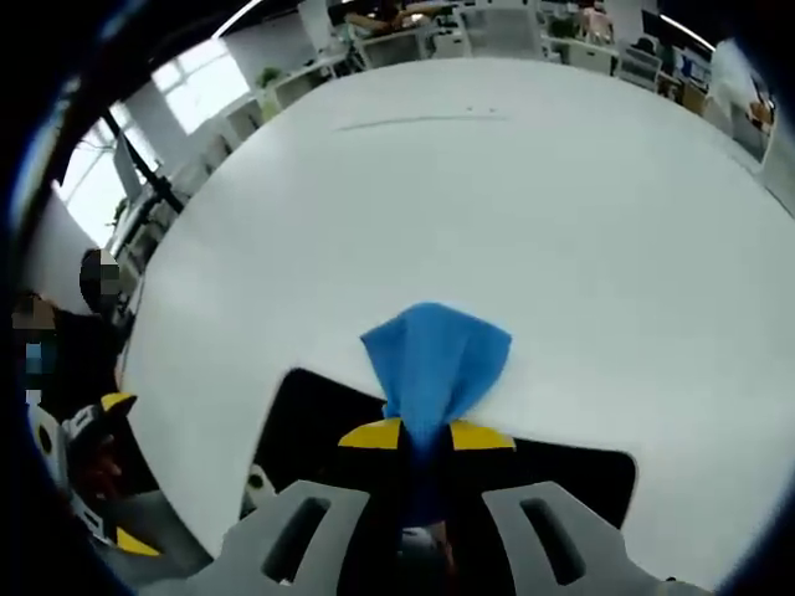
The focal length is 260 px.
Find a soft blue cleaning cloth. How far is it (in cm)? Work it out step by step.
Position in the image: (437, 356)
Edges: (385, 407), (467, 315)
Apparent span = sqrt((467 - 385)**2 + (407 - 315)**2) = 123 px
Physical span ~ 5.6 cm
Distance = focal length * physical span / apparent span = 260 * 5.6 / 123 = 11.8 cm
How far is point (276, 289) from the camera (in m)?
0.21
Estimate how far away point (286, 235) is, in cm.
24.5
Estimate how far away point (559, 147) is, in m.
0.23
